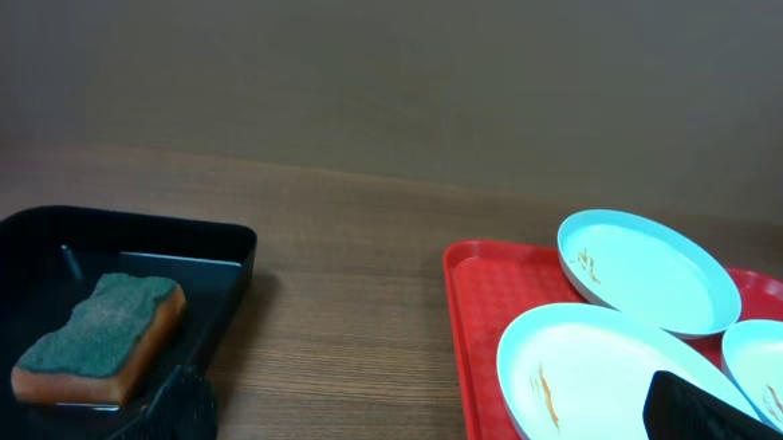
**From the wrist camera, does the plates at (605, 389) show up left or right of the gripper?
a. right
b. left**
a. right

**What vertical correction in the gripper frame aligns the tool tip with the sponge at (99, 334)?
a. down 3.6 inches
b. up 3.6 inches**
a. down 3.6 inches

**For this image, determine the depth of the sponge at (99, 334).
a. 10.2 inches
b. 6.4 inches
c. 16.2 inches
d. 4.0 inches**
a. 10.2 inches

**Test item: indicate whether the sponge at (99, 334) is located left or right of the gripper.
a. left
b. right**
a. left

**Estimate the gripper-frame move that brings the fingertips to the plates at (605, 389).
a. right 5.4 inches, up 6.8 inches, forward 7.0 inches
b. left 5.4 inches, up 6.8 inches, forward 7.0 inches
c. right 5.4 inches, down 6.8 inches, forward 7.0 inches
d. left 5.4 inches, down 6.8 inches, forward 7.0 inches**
c. right 5.4 inches, down 6.8 inches, forward 7.0 inches

